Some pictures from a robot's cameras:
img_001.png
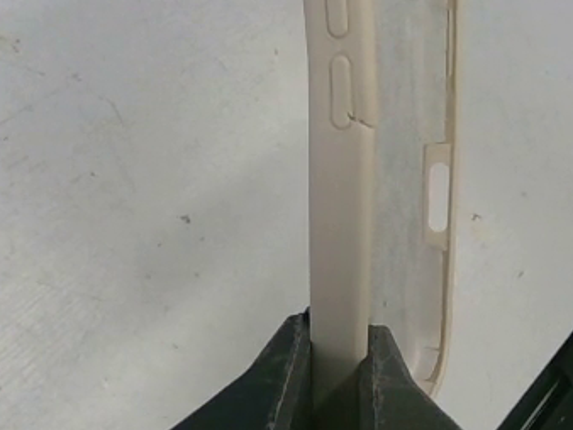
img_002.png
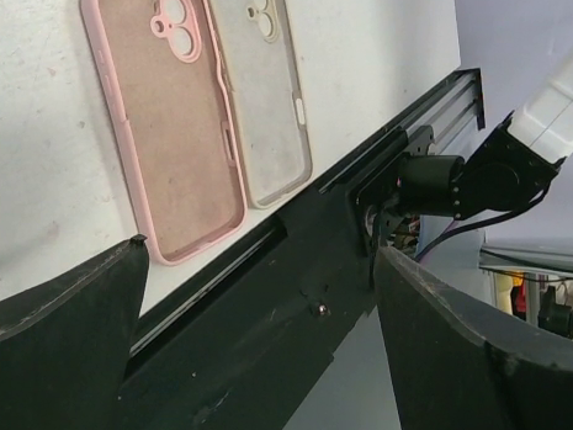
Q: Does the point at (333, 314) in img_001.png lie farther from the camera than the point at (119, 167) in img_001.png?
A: no
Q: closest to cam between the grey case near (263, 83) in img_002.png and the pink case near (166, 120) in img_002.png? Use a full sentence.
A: The grey case near (263, 83) in img_002.png and the pink case near (166, 120) in img_002.png differ in depth, and the closer of them is the pink case.
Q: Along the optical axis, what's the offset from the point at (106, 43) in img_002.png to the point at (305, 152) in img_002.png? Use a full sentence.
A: Relative to the point at (106, 43) in img_002.png, the point at (305, 152) in img_002.png is further back by 15.1 cm.
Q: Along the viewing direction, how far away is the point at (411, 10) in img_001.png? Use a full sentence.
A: The point at (411, 10) in img_001.png is at a depth of 15.7 cm.
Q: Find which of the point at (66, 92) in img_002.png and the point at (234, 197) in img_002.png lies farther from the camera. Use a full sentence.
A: Comparing the point at (234, 197) in img_002.png and the point at (66, 92) in img_002.png, the more distant object is the point at (234, 197) in img_002.png.
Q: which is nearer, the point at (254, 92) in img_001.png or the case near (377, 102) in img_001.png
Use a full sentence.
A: Depth-wise, of the point at (254, 92) in img_001.png and the case near (377, 102) in img_001.png, the nearer is the case near (377, 102) in img_001.png.
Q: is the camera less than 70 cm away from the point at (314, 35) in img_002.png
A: yes
